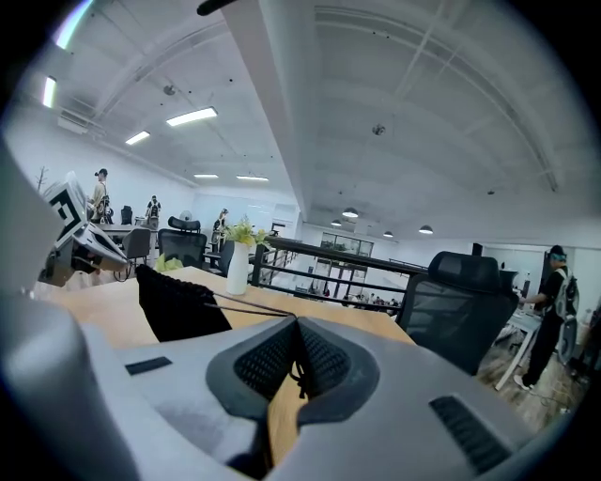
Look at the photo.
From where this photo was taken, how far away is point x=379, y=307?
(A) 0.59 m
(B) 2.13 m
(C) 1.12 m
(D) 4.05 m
C
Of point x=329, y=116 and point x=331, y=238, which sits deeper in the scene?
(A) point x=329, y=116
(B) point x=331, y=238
B
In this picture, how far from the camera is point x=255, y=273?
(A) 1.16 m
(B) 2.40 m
A
